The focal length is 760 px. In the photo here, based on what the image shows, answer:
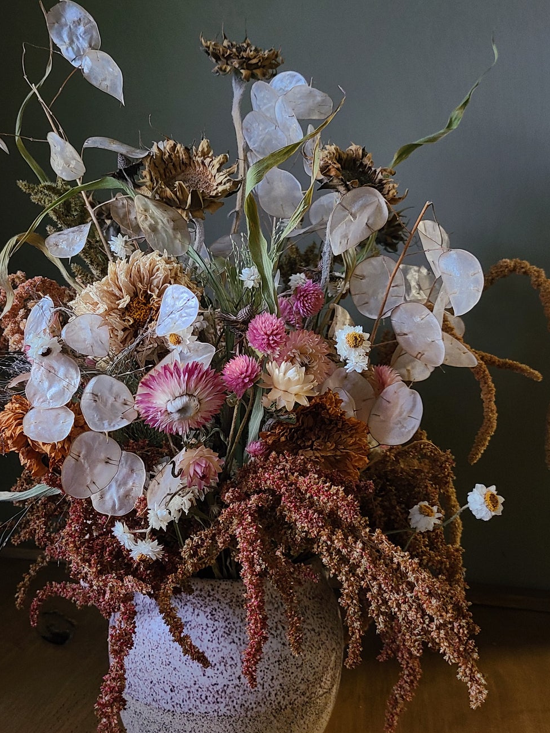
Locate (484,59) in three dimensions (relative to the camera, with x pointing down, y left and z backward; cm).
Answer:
(-48, -32, -120)

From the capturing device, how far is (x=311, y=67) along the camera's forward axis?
48.9 inches

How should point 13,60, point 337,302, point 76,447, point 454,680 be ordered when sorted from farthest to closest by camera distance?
point 13,60 > point 454,680 > point 337,302 > point 76,447

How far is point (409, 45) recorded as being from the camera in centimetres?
122

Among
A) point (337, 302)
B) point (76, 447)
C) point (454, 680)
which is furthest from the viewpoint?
point (454, 680)

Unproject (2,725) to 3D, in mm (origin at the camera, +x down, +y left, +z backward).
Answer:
(424, 322, -890)

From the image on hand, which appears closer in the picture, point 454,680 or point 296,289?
point 296,289

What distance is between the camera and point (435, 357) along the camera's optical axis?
0.74 metres

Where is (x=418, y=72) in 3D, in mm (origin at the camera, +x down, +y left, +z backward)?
(-465, -225, -1218)

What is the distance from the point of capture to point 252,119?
28.7 inches

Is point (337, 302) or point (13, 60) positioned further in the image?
point (13, 60)

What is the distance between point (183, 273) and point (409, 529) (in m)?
0.35

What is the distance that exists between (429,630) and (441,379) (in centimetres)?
70

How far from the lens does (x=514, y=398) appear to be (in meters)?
1.24

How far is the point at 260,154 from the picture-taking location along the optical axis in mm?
749

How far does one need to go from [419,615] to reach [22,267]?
1.00 meters

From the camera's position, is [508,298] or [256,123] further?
[508,298]

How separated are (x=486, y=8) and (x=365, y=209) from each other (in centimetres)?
67

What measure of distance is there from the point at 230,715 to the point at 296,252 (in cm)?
51

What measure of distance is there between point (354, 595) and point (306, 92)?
475 mm

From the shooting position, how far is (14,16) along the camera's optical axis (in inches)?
51.4

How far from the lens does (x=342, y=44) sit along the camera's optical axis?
1234mm

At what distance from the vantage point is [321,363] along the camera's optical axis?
2.21ft
